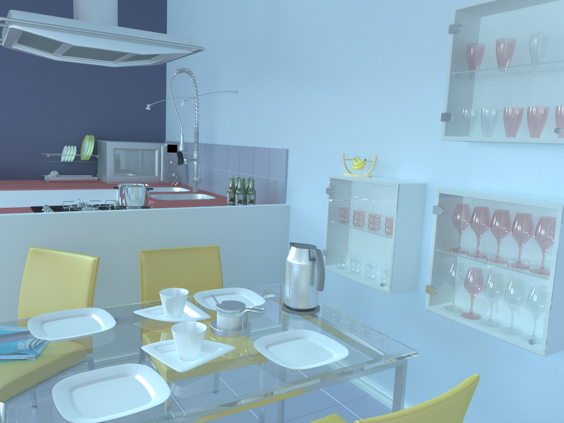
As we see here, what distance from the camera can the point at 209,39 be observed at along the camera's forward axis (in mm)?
3716

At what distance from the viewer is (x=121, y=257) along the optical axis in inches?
93.0

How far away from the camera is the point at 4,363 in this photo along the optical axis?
121cm

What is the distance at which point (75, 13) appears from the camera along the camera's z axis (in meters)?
2.37

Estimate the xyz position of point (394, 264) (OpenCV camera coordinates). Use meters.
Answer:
(0.45, 0.21, 1.95)

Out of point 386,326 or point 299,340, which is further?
point 386,326

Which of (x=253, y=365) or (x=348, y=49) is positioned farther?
(x=348, y=49)

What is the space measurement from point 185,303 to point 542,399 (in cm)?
121

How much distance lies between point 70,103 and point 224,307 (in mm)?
3371

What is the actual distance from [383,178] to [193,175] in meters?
1.91

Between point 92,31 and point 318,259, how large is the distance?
143 cm

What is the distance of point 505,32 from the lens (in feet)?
4.91

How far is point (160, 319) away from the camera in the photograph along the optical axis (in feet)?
4.87

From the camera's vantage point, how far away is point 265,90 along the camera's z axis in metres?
3.03

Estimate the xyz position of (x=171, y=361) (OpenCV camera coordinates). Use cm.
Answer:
(-27, 37, 122)

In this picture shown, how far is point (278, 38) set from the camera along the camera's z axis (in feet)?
9.47

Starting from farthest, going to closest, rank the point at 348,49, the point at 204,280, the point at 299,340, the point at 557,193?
the point at 348,49
the point at 204,280
the point at 557,193
the point at 299,340

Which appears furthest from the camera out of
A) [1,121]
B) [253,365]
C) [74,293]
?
[1,121]

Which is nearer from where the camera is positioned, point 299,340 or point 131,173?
point 299,340

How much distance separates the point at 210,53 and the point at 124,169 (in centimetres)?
122

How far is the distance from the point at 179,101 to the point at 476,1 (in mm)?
3117

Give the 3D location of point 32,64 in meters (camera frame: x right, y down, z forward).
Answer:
(-2.02, -1.19, 3.96)

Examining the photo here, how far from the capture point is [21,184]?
3.75 metres
